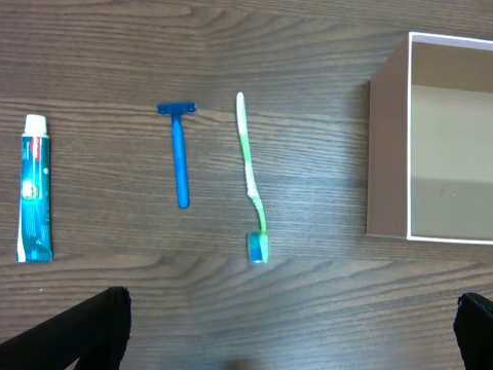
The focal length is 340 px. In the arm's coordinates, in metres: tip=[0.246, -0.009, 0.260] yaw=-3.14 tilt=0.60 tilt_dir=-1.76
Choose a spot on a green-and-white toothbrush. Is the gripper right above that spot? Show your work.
Green-and-white toothbrush: pixel (258, 236)
Going straight down, the gripper lands at: (261, 249)
Gap right in the image: about -0.004 m
Gap up in the image: about 0.013 m
Image right, in the arm's axes = (cos(yaw), sin(yaw)) = (cos(-3.14), sin(-3.14)) = (-1.000, -0.002)
Image up, in the arm's axes = (-sin(yaw), cos(yaw)) = (0.002, -1.000)
Move = gap right * image right + gap up * image up = -0.004 * (-1.000, -0.002) + 0.013 * (0.002, -1.000) = (0.004, -0.013) m
Goal = tip + move = (0.246, -0.009) + (0.004, -0.013) = (0.250, -0.022) m
Distance to move = sqrt(0.004^2 + (-0.013)^2) = 0.014 m
Lined up (within 0.02 m)? 0.014 < 0.02, so yes
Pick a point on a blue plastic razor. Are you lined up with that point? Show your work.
Blue plastic razor: pixel (176, 109)
Going straight down, the gripper lands at: (261, 249)
Gap right in the image: about -0.096 m
Gap up in the image: about 0.147 m
Image right, in the arm's axes = (cos(yaw), sin(yaw)) = (cos(-3.14), sin(-3.14)) = (-1.000, -0.002)
Image up, in the arm's axes = (-sin(yaw), cos(yaw)) = (0.002, -1.000)
Move = gap right * image right + gap up * image up = -0.096 * (-1.000, -0.002) + 0.147 * (0.002, -1.000) = (0.096, -0.147) m
Goal = tip + move = (0.246, -0.009) + (0.096, -0.147) = (0.342, -0.156) m
Distance to move = sqrt(0.096^2 + (-0.147)^2) = 0.176 m
Lined up (within 0.02 m)? 0.176 >= 0.02, so no
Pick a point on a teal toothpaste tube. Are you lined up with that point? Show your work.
Teal toothpaste tube: pixel (34, 232)
Going straight down, the gripper lands at: (261, 249)
Gap right in the image: about -0.225 m
Gap up in the image: about 0.013 m
Image right, in the arm's axes = (cos(yaw), sin(yaw)) = (cos(-3.14), sin(-3.14)) = (-1.000, -0.002)
Image up, in the arm's axes = (-sin(yaw), cos(yaw)) = (0.002, -1.000)
Move = gap right * image right + gap up * image up = -0.225 * (-1.000, -0.002) + 0.013 * (0.002, -1.000) = (0.225, -0.013) m
Goal = tip + move = (0.246, -0.009) + (0.225, -0.013) = (0.471, -0.022) m
Distance to move = sqrt(0.225^2 + (-0.013)^2) = 0.225 m
Lined up (within 0.02 m)? 0.225 >= 0.02, so no
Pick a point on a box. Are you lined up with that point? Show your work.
Box: pixel (484, 179)
Going straight down, the gripper lands at: (261, 249)
Gap right in the image: about 0.267 m
Gap up in the image: about 0.084 m
Image right, in the arm's axes = (cos(yaw), sin(yaw)) = (cos(-3.14), sin(-3.14)) = (-1.000, -0.002)
Image up, in the arm's axes = (-sin(yaw), cos(yaw)) = (0.002, -1.000)
Move = gap right * image right + gap up * image up = 0.267 * (-1.000, -0.002) + 0.084 * (0.002, -1.000) = (-0.267, -0.085) m
Goal = tip + move = (0.246, -0.009) + (-0.267, -0.085) = (-0.021, -0.094) m
Distance to move = sqrt((-0.267)^2 + (-0.085)^2) = 0.280 m
Lined up (within 0.02 m)? 0.280 >= 0.02, so no
